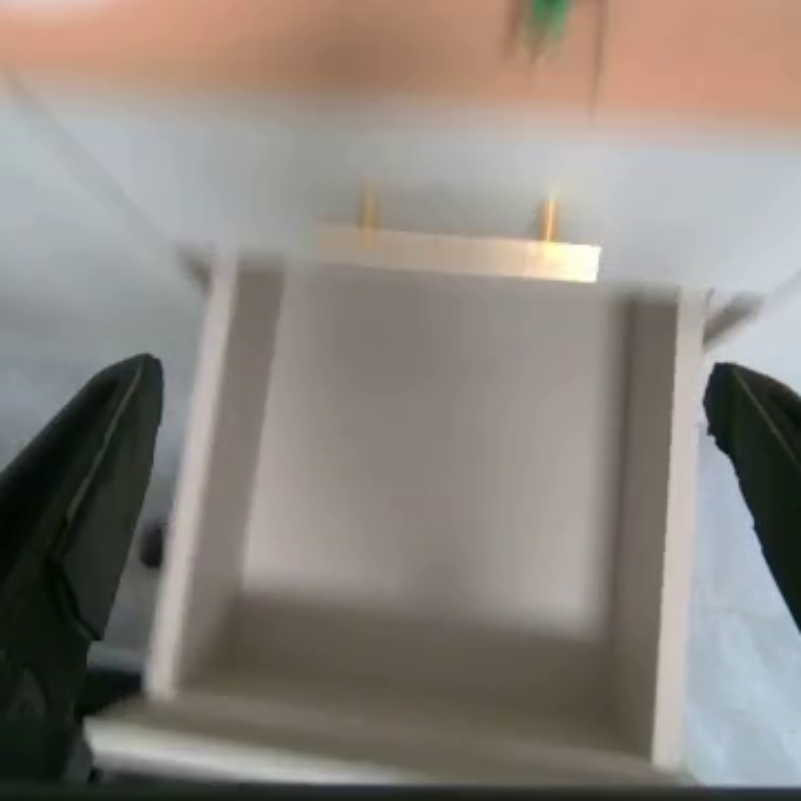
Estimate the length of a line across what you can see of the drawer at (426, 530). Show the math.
Actual span: about 35.6 cm
Opposite edges: (174, 513), (691, 549)
Span in the image = sqrt((691 - 174)^2 + (549 - 513)^2) = 518 px
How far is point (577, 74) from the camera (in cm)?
26.8
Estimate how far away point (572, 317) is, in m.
0.665
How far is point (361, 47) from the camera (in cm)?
27.3
